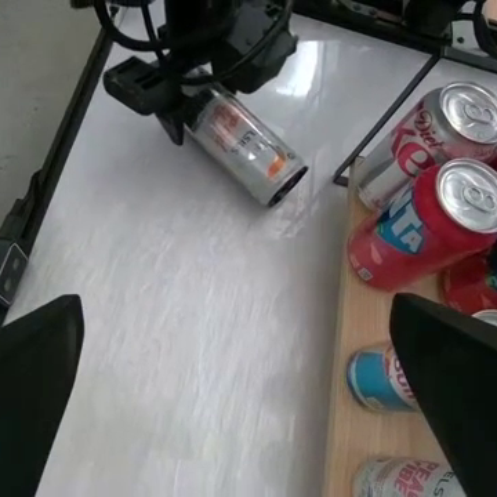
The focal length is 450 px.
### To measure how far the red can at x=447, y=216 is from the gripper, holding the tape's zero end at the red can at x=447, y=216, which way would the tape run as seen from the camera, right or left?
Left

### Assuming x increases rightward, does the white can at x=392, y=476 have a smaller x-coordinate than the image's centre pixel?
No

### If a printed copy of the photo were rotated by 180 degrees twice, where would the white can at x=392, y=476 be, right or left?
Right

